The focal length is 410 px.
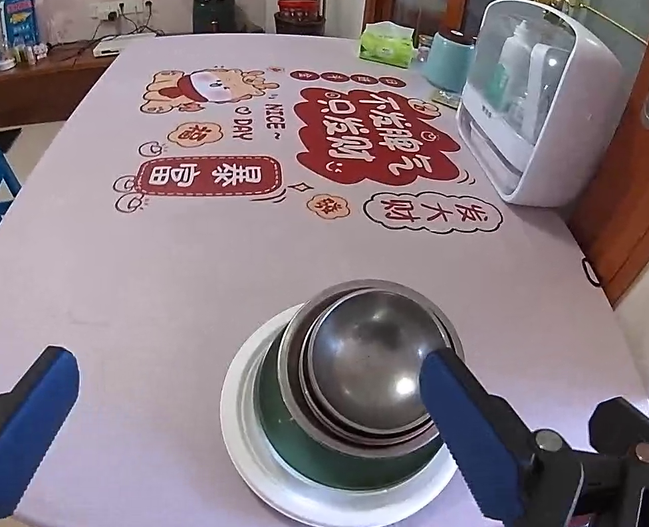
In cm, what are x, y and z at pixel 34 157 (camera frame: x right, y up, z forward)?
(-147.3, 53.8, 166.6)

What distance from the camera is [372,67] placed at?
91.6cm

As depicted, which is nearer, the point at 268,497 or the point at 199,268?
the point at 268,497

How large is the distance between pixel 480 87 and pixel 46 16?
8.149 ft

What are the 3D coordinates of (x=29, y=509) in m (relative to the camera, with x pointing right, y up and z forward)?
(-0.235, -0.221, 0.235)

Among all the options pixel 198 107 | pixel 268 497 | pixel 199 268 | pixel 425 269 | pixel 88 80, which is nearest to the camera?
pixel 268 497

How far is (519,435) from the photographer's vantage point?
0.078 metres

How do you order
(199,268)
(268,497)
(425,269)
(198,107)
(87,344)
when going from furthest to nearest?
(198,107) > (425,269) > (199,268) > (87,344) > (268,497)

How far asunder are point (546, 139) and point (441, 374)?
1.691 ft

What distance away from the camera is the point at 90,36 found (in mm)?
1878

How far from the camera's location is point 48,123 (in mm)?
1869

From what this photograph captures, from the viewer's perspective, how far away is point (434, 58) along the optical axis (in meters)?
0.857

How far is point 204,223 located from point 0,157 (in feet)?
3.481

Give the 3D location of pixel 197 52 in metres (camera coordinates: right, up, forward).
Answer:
(-0.298, 0.522, 0.879)

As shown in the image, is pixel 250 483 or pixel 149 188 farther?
pixel 149 188

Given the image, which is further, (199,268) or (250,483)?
(199,268)

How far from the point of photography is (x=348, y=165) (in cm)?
61.5

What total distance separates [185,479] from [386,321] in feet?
0.684

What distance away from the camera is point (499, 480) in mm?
74

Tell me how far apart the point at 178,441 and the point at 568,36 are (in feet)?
2.252

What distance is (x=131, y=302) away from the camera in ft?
1.311

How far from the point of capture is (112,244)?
1.464 ft

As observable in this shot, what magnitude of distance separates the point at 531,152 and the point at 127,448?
60.2cm
